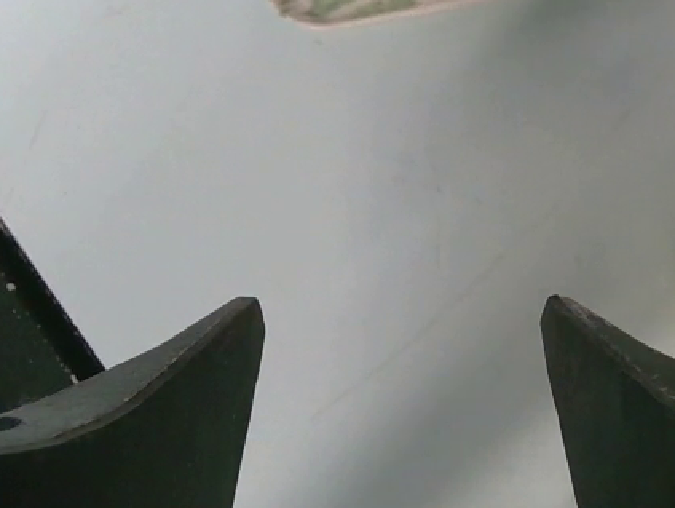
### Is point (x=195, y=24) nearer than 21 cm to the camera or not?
No.

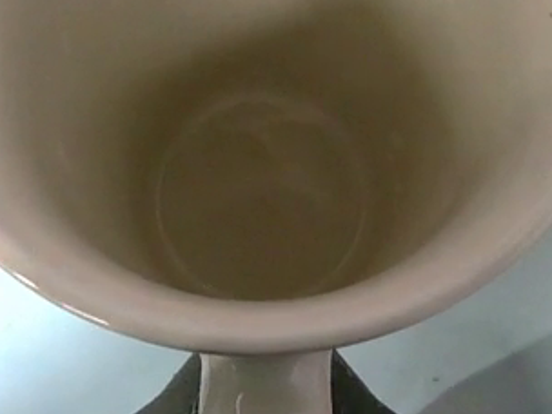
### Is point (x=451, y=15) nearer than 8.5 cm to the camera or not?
No.

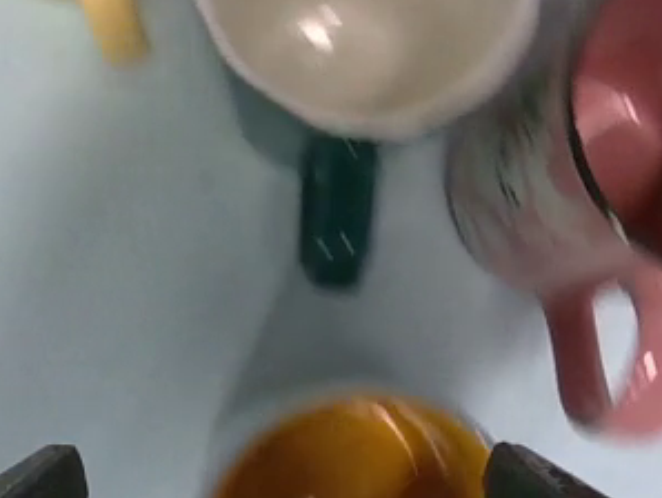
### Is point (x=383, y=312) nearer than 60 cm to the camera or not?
Yes.

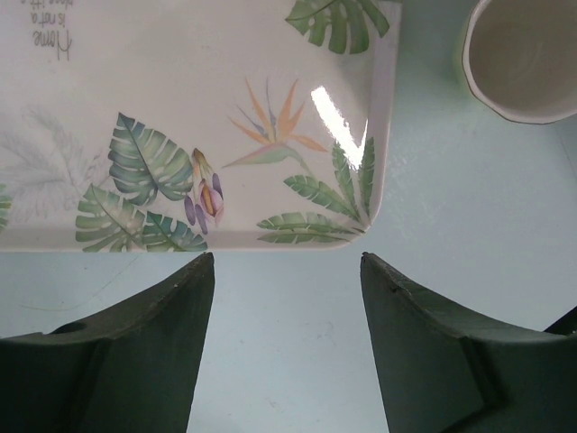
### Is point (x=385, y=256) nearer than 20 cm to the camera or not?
No.

